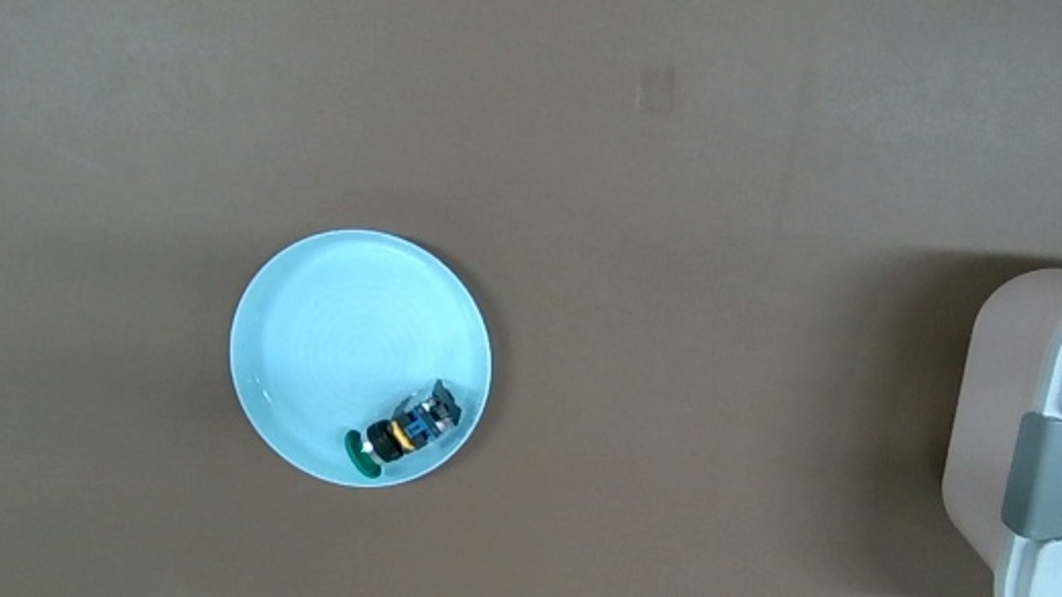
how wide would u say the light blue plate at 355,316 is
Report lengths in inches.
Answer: about 7.3 in
